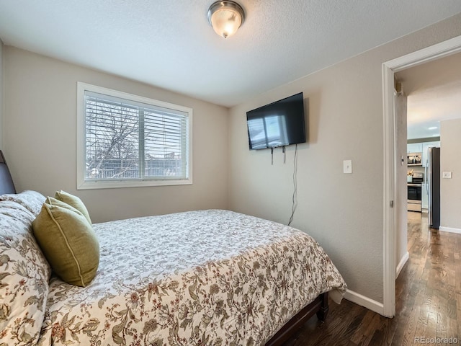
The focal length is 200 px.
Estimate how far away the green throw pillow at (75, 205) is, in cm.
139.3
